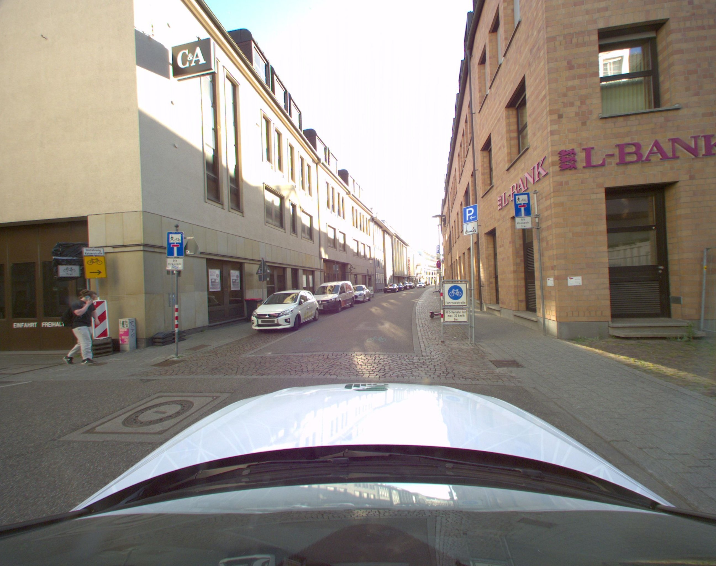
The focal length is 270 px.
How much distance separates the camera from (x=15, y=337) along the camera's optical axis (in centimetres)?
900

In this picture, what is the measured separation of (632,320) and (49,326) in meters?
16.8

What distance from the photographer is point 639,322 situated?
6263 mm

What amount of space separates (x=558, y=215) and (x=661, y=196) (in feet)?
8.09

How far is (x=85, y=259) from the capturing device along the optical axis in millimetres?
7503

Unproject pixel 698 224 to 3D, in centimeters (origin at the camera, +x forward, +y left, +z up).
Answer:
(611, -764, 128)

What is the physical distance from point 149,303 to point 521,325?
37.5 feet

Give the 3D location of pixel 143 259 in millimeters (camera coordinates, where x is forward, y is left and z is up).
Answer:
(7906, 6482, 646)

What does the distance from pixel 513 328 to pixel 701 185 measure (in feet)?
17.0

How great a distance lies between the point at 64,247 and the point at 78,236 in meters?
0.58

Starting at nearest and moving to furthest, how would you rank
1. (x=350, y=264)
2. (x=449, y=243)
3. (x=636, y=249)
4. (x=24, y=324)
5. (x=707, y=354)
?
(x=707, y=354)
(x=636, y=249)
(x=24, y=324)
(x=350, y=264)
(x=449, y=243)

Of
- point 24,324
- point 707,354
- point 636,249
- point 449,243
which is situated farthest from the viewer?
point 449,243

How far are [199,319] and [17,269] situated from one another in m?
6.07

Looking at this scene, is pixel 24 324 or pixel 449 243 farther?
pixel 449 243

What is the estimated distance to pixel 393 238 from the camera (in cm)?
5829

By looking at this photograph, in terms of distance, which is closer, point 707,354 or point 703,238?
point 707,354

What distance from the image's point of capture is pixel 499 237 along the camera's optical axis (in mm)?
10349

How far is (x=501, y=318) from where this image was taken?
1002cm

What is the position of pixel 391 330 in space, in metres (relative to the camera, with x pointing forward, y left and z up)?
(8.66, -0.91, -1.57)

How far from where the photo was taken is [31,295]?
10.7m

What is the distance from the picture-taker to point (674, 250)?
6292 millimetres

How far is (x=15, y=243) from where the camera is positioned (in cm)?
898

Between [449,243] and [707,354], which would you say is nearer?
[707,354]
